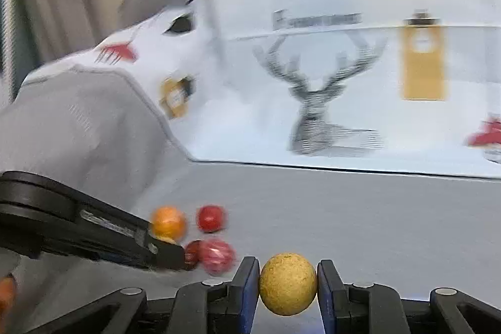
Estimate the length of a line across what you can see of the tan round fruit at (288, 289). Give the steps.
Real size ≈ 2.3 cm
Opposite edges: (288, 253), (288, 316)
Size in the image = 316 − 253 = 63 px
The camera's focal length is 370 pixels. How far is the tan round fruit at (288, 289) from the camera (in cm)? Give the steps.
Depth = focal length × real size ÷ size in the image = 370 × 2.3 ÷ 63 = 13.5 cm
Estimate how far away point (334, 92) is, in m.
0.52
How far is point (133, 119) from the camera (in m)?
0.44
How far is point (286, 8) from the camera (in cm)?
52.3
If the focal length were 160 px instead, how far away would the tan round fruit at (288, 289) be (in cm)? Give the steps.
Depth = focal length × real size ÷ size in the image = 160 × 2.3 ÷ 63 = 5.8 cm
